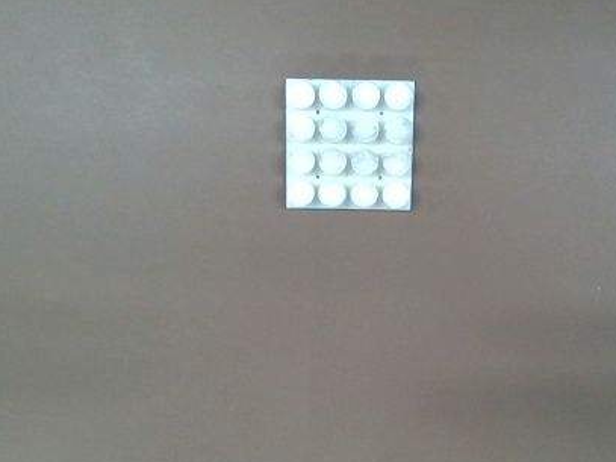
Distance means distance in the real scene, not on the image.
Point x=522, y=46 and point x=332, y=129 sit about 205mm from each other.
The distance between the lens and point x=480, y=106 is 584mm.
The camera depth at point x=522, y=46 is 573mm.
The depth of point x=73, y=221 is 639mm.
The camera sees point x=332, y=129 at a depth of 588mm.
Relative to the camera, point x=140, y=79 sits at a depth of 616mm.
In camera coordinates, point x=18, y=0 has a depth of 621mm.
